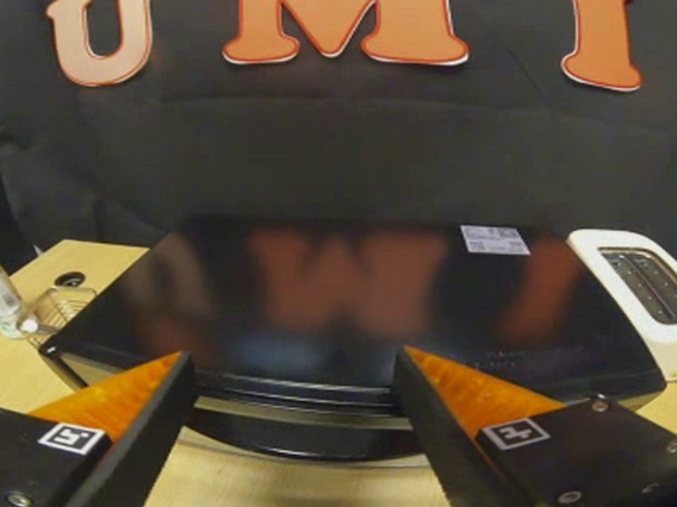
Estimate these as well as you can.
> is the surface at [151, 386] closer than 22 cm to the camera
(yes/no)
Yes.
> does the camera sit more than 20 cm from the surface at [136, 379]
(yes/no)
No.
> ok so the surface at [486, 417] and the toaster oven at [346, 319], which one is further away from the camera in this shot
toaster oven at [346, 319]
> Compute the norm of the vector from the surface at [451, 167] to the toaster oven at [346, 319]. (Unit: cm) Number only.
41.3
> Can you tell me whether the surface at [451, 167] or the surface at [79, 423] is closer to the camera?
surface at [79, 423]
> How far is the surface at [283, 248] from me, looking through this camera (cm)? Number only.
31.6
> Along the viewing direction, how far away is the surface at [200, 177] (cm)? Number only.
62.1
